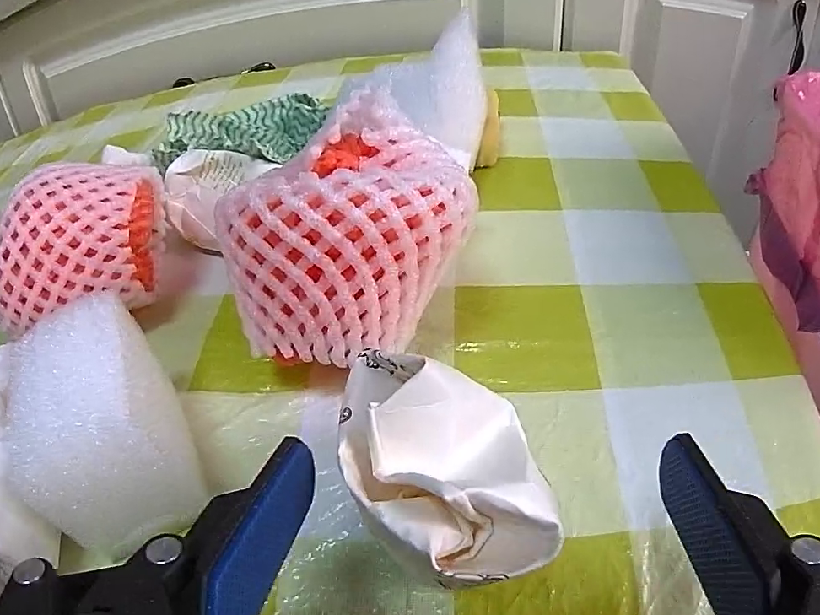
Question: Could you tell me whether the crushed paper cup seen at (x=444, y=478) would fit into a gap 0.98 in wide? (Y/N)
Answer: N

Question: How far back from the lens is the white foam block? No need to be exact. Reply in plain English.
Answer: About 4 in from the camera.

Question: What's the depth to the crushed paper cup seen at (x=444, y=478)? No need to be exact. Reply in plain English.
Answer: 4 in.

